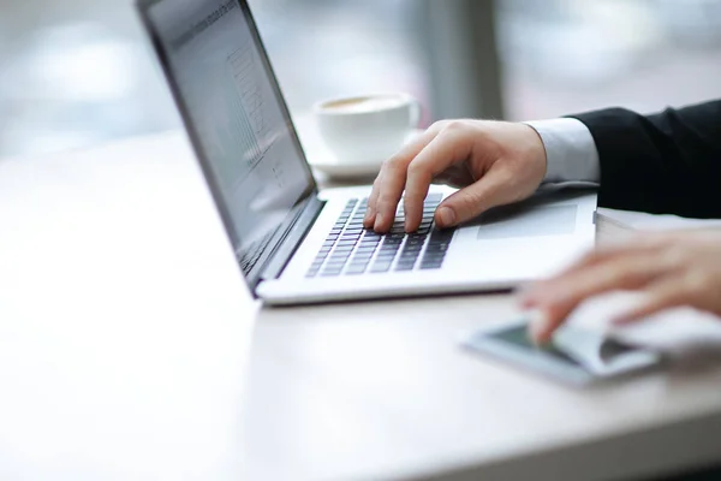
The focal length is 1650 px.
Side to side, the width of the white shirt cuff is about 0.07 meters.
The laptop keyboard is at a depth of 1.30 meters.
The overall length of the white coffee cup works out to 0.10 meters.
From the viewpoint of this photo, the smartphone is 1.07 meters away.
